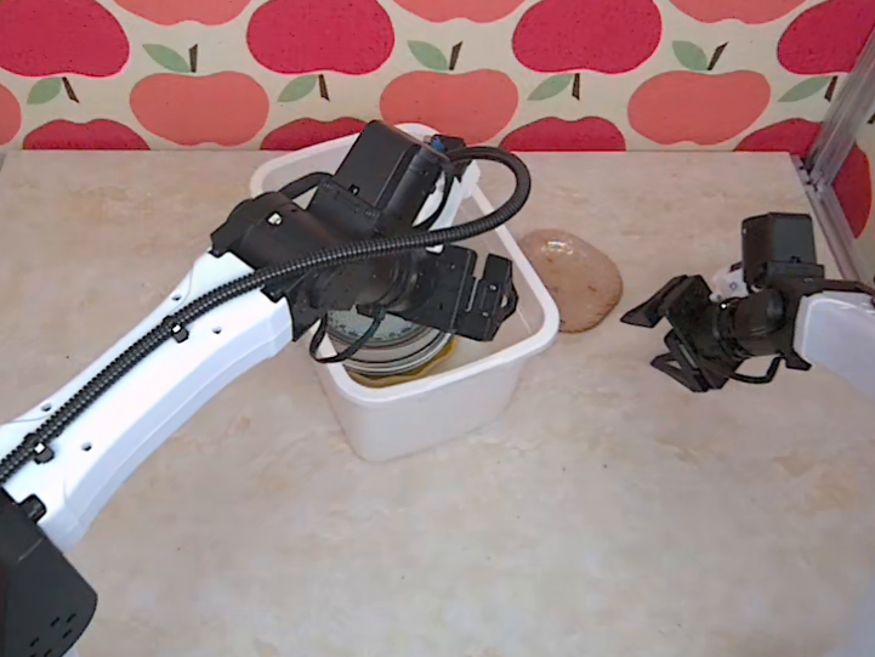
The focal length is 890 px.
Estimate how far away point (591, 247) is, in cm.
111.5
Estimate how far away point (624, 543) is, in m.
0.903
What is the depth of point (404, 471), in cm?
94.3
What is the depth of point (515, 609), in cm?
85.5
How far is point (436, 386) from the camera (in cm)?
80.9
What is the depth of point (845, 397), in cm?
100.3
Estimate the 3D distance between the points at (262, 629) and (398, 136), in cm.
52.5
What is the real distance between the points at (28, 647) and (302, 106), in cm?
84.6
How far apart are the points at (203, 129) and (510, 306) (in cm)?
64.6
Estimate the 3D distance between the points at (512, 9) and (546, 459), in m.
0.547
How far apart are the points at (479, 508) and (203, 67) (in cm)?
64.7
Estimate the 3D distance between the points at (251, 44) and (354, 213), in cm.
61.6
